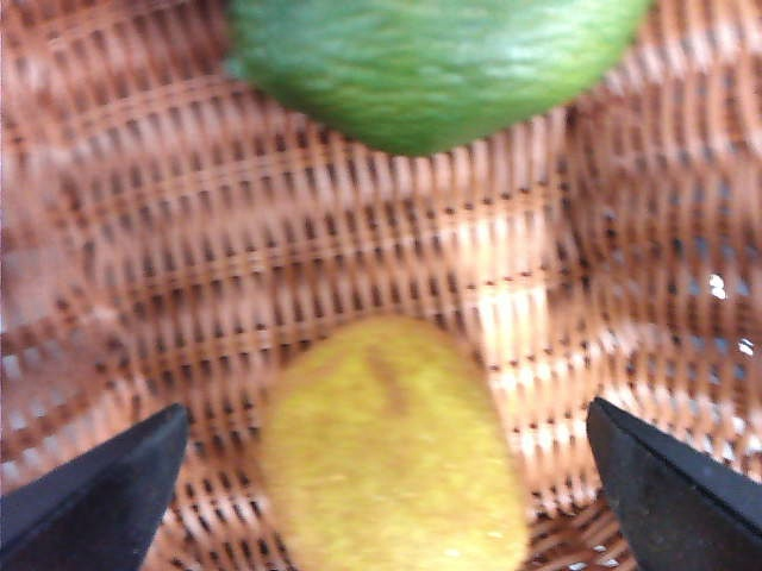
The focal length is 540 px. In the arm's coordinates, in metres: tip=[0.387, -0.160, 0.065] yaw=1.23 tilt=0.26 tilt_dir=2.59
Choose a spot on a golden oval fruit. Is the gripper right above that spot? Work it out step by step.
Golden oval fruit: pixel (393, 451)
Where the gripper would land: (394, 416)
Error right in the image ≈ -0.001 m
Error up in the image ≈ 0.000 m
Image right, in the arm's axes = (cos(yaw), sin(yaw)) = (cos(1.23), sin(1.23)) = (0.334, 0.942)
Image up, in the arm's axes = (-sin(yaw), cos(yaw)) = (-0.942, 0.334)
Move = error right × image right + error up × image up = -0.001 × (0.334, 0.942) + 0.000 × (-0.942, 0.334) = (0.000, -0.001) m
Goal = tip + move = (0.387, -0.160) + (0.000, -0.001) = (0.387, -0.161) m
Distance to move = √(0.000² + (-0.001)²) = 0.001 m
Lined up (within 0.02 m)? 0.001 < 0.02, so yes
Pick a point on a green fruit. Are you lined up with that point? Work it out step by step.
Green fruit: pixel (429, 58)
Where the gripper would land: (394, 416)
Error right in the image ≈ 0.005 m
Error up in the image ≈ 0.072 m
Image right, in the arm's axes = (cos(yaw), sin(yaw)) = (cos(1.23), sin(1.23)) = (0.334, 0.942)
Image up, in the arm's axes = (-sin(yaw), cos(yaw)) = (-0.942, 0.334)
Move = error right × image right + error up × image up = 0.005 × (0.334, 0.942) + 0.072 × (-0.942, 0.334) = (-0.066, 0.029) m
Goal = tip + move = (0.387, -0.160) + (-0.066, 0.029) = (0.321, -0.131) m
Distance to move = √((-0.066)² + 0.029²) = 0.072 m
Lined up (within 0.02 m)? 0.072 ≥ 0.02, so no
